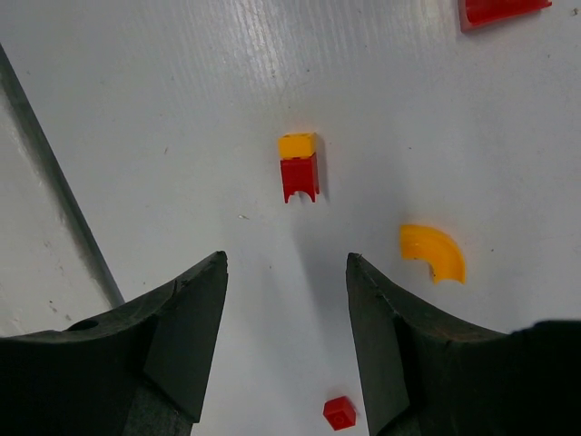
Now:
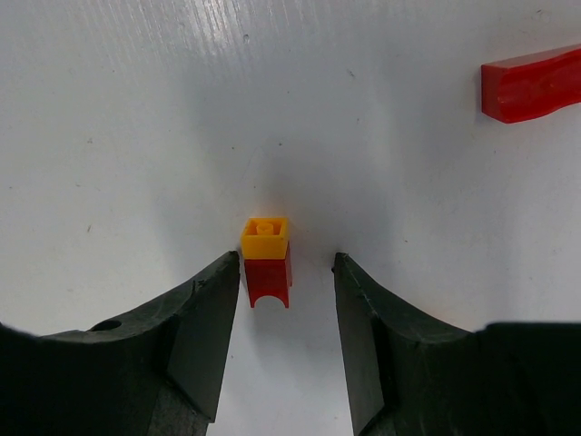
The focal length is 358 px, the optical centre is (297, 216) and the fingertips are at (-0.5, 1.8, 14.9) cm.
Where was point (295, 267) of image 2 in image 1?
[320, 172]
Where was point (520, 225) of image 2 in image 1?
[506, 128]
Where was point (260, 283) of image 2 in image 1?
[292, 181]
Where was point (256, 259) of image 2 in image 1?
[289, 158]
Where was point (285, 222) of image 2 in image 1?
[312, 131]
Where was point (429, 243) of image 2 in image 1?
[430, 148]
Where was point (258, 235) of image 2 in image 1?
[290, 138]
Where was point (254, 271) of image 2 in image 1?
[287, 170]
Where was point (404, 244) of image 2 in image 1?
[408, 151]
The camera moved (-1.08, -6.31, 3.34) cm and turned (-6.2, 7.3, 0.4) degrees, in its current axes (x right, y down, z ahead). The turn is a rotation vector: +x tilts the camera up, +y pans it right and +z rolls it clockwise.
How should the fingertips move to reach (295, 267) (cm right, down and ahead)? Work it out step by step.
In image 1: (320, 172)
Lens distortion: small
Corrected for the turn = (320, 172) rotated by (6.2, -7.3, -0.4) degrees = (274, 132)
Shift in y = 132 − 267 = -135 px
Pixels from centre = 132 − 216 = -84 px
Depth = (focal length × move down − pixels from centre × move ahead) / shift = (358 × (-6.31) − (-84) × 3.34) / (-135) = (-2258.98 − (-280.56)) / (-135) = -1978.42 / (-135) = 14.7 cm
Right of the camera = (x − centre x) × depth / focal length = (295 − 297) × 14.7 / 358 = -0.1 cm
Down from the camera = (y − centre y) × depth / focal length = (267 − 216) × 14.7 / 358 = 2.1 cm
From the fingertips = (right, down, depth) − fingertips = (-0.1, 2.1, 14.7) − (-0.5, 1.8, 14.9) = (0.4, 0.3, -0.2) cm
Between the fingers? yes
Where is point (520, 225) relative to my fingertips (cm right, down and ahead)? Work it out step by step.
In image 1: (506, 128)
Lens distortion: small
Corrected for the turn = (506, 128) rotated by (6.2, -7.3, -0.4) degrees = (454, 91)
Shift in y = 91 − 225 = -134 px
Pixels from centre = 91 − 216 = -125 px
Depth = (focal length × move down − pixels from centre × move ahead) / shift = (358 × (-6.31) − (-125) × 3.34) / (-134) = (-2258.98 − (-417.5)) / (-134) = -1841.48 / (-134) = 13.7 cm
Right of the camera = (x − centre x) × depth / focal length = (520 − 297) × 13.7 / 358 = 8.5 cm
Down from the camera = (y − centre y) × depth / focal length = (225 − 216) × 13.7 / 358 = 0.3 cm
From the fingertips = (right, down, depth) − fingertips = (8.5, 0.3, 13.7) − (-0.5, 1.8, 14.9) = (9.0, -1.5, -1.2) cm
Between the fingers? no
